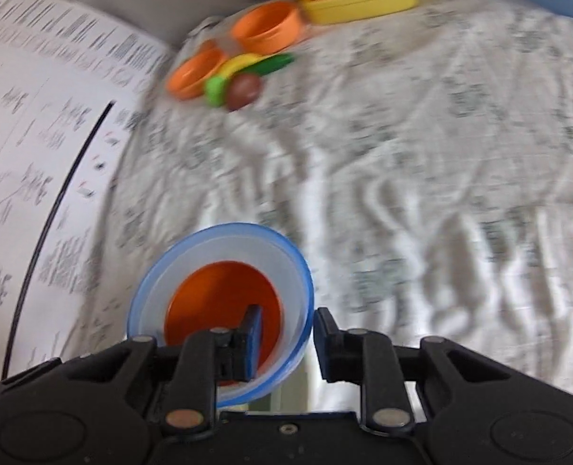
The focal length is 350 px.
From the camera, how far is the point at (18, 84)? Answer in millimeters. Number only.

429

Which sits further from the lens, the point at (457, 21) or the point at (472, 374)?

point at (457, 21)

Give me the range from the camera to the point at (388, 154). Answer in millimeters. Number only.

280

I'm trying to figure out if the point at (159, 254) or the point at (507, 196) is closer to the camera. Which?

point at (507, 196)

